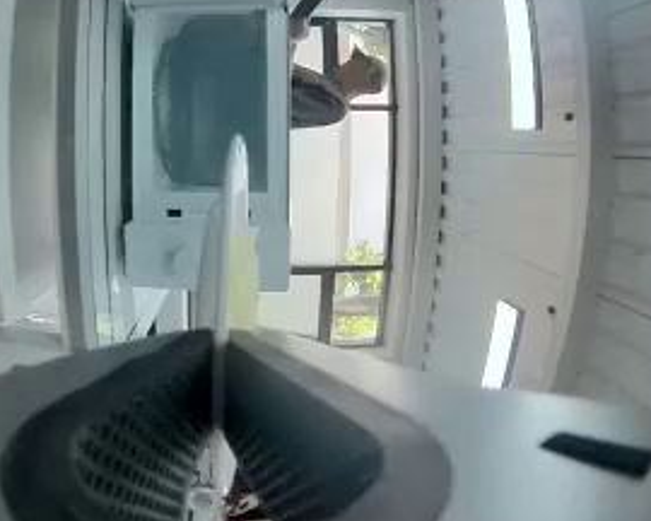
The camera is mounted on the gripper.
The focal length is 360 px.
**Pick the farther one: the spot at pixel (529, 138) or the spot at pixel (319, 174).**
spot at pixel (319, 174)

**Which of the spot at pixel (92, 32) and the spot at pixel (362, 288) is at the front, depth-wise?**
spot at pixel (92, 32)

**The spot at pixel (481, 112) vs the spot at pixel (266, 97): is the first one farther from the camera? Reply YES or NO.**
YES

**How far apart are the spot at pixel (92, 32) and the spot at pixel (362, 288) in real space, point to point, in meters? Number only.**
3.11

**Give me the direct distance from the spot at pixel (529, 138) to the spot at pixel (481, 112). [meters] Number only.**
0.47

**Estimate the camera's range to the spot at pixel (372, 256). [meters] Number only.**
3.26

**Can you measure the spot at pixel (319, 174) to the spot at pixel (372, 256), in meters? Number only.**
0.85

